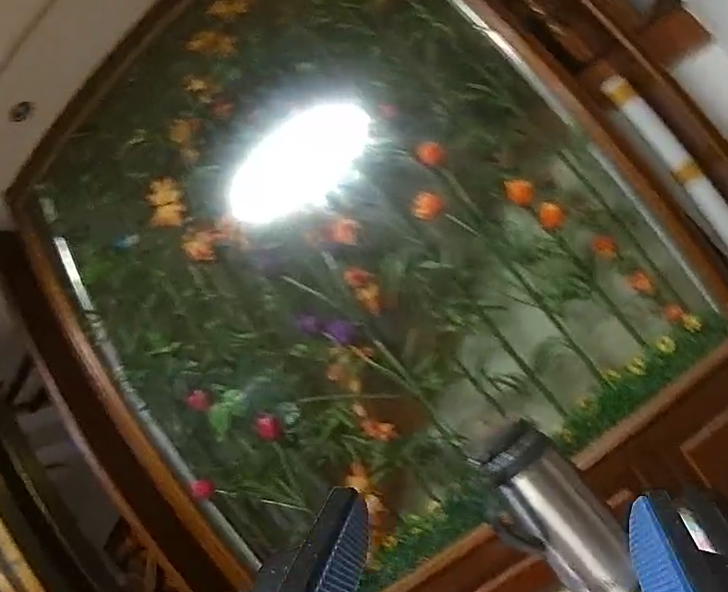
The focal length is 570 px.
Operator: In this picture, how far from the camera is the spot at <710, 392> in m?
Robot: I'd estimate 1.3 m.
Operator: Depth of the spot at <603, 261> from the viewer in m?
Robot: The depth is 1.5 m.
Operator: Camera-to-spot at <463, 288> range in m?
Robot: 1.6 m, roughly.
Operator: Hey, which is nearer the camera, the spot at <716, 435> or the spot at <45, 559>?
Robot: The spot at <716, 435>, by the look of it.
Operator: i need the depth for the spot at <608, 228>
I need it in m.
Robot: About 1.5 m from the camera.
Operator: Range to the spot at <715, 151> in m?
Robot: About 1.3 m from the camera.
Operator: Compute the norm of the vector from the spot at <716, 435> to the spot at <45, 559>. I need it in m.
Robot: Approximately 2.7 m.
